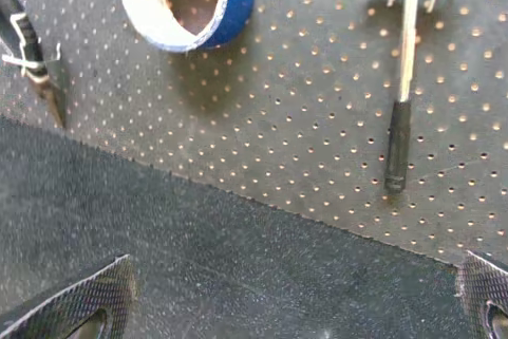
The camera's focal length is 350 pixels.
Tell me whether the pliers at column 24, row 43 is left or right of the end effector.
left
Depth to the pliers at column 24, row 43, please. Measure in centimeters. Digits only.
33.4
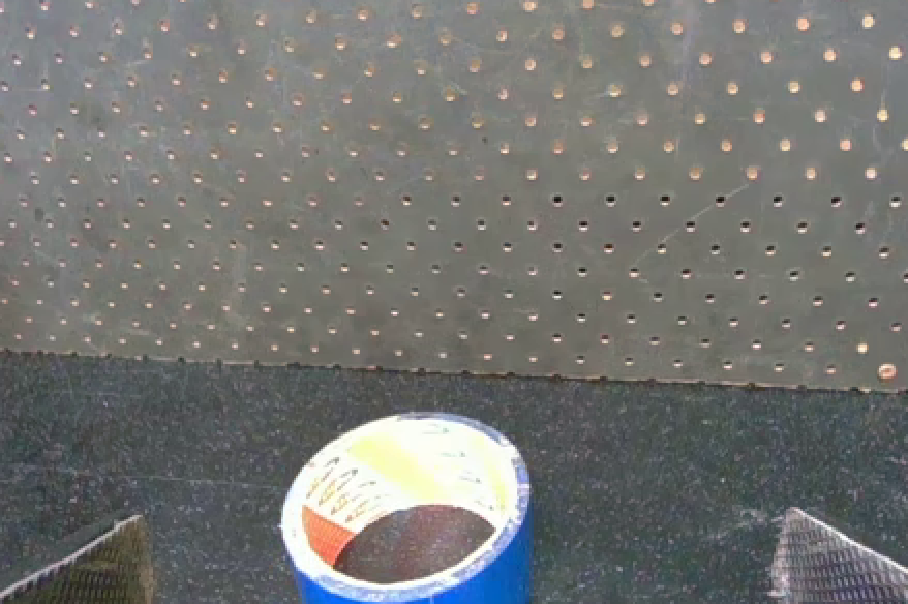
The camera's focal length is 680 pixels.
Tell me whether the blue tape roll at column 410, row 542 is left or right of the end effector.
left
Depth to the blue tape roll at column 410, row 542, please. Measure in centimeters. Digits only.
29.0
